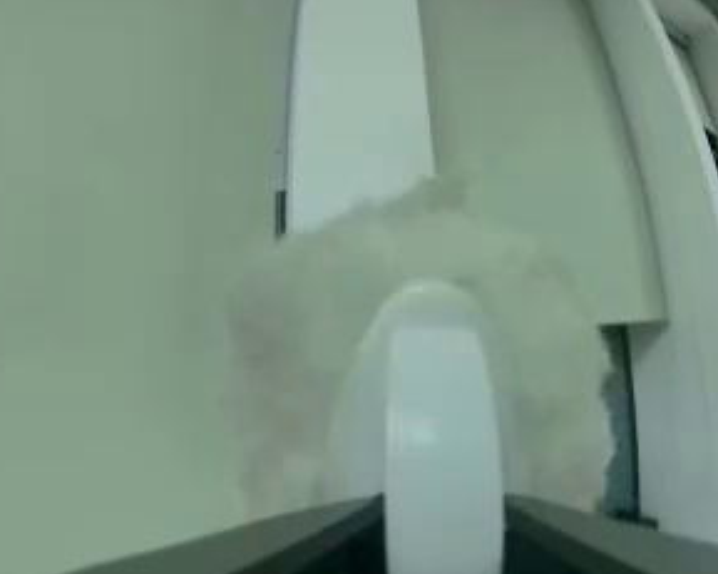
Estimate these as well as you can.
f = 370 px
Looking at this photo, would you say the spot at [311, 11] is nearer to the camera than the spot at [550, 93]?
Answer: Yes.
Which object has the greater depth, the spot at [118, 172] or the spot at [637, 98]? Reply in plain English.
Answer: Ranking the spot at [118, 172] and the spot at [637, 98] by depth, the farther comes out as the spot at [637, 98].
Of the two, the spot at [150, 98] and the spot at [590, 239], which one is farther back? Reply in plain English.
Answer: Out of the spot at [150, 98] and the spot at [590, 239], the one further from the camera is the spot at [590, 239].
Are the camera and the spot at [634, 132] separated by more than 70 in?
Answer: No.
